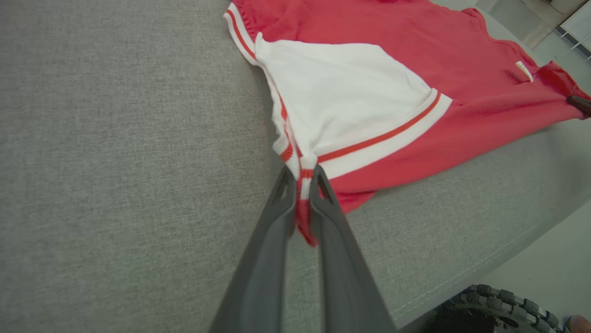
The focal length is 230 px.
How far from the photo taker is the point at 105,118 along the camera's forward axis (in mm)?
127

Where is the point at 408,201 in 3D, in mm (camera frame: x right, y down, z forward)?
(85, 32, 168)

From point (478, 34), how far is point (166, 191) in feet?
1.47

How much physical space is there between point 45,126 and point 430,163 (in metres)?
0.25

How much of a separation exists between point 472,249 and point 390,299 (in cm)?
8.8

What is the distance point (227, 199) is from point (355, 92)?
0.12 meters

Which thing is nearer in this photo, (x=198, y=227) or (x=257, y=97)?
(x=198, y=227)

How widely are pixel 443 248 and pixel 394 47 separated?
19.6 centimetres

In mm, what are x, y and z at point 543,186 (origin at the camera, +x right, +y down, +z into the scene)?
(275, 31, 237)

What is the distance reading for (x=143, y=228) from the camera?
4.41 inches

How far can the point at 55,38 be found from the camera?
14.0 centimetres

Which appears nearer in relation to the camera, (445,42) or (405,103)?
(405,103)

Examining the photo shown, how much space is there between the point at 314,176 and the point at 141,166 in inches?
3.80

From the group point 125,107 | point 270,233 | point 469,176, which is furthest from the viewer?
point 469,176

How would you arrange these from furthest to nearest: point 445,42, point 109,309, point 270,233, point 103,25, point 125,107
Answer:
point 445,42
point 103,25
point 125,107
point 109,309
point 270,233

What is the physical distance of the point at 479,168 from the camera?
8.15 inches

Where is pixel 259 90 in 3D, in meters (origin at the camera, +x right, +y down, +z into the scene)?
(-0.026, -0.050, 0.165)

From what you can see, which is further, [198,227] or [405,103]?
[405,103]

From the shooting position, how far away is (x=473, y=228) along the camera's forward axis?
18.1 cm

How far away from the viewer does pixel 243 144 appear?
144 millimetres

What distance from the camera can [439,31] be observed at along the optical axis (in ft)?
0.95

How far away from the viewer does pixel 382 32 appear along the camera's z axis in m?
0.24

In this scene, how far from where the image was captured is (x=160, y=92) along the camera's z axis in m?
0.14
